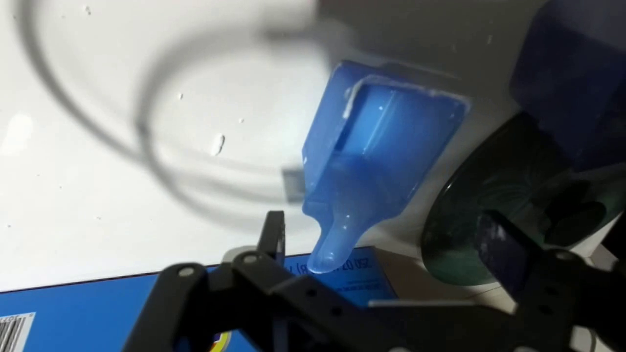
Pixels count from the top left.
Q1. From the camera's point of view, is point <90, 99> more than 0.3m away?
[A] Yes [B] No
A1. B

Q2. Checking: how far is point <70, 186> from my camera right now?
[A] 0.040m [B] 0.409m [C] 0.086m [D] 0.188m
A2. D

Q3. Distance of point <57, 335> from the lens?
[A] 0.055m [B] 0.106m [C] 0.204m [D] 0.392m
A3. C

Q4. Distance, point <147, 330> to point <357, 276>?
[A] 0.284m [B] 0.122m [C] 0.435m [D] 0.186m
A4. D

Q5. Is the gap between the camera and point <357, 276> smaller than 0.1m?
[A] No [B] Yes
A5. A

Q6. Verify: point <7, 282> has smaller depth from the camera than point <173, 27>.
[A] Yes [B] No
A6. B

